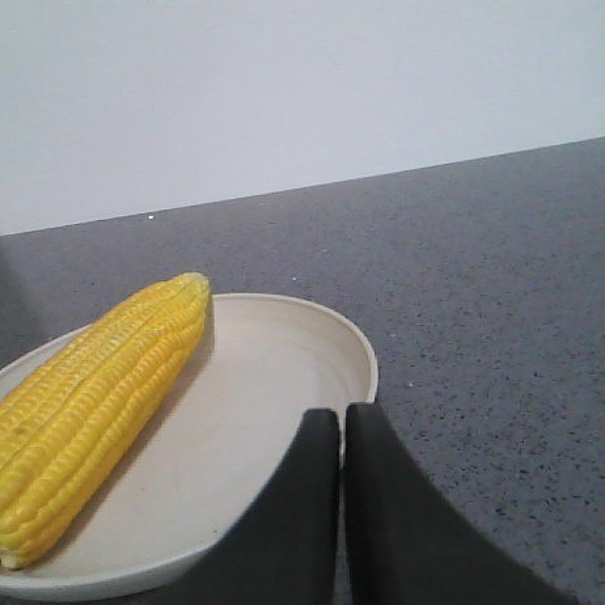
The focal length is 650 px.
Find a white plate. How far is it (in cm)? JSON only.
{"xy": [291, 356], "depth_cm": 30.4}
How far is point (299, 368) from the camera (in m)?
0.29
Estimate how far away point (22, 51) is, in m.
0.58
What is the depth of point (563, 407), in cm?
25.6
